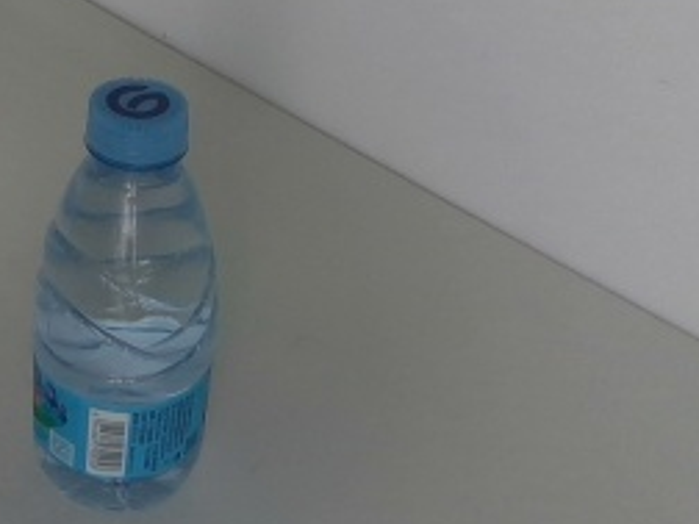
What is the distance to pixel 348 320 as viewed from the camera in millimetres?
582

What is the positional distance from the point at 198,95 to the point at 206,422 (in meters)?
0.265

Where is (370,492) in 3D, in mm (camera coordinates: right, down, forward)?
(8, 91, 498)

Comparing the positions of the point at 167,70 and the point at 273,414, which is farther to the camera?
the point at 167,70

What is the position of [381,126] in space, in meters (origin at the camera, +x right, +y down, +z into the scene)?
(0.016, -0.072, 0.673)

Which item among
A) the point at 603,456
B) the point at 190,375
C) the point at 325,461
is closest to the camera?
the point at 190,375

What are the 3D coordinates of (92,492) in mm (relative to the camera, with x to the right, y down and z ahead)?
(-94, 85, 453)

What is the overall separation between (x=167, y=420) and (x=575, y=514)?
0.572ft

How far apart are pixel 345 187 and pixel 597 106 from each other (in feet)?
0.460

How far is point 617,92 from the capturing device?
0.584 m

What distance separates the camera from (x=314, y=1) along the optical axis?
26.05 inches

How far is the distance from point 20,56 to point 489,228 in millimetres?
289

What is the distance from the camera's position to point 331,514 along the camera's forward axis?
0.485 meters

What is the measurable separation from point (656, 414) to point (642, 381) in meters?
0.021

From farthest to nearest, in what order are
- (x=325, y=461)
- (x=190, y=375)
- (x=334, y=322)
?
(x=334, y=322) > (x=325, y=461) > (x=190, y=375)

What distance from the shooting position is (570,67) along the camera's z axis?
0.592m

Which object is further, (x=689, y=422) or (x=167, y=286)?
(x=689, y=422)

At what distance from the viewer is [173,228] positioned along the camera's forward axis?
15.73 inches

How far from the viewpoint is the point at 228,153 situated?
67.5cm

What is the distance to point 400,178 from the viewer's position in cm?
68.6

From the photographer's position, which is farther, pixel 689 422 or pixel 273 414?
pixel 689 422

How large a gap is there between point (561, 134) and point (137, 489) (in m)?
0.275

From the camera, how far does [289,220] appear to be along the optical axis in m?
0.637
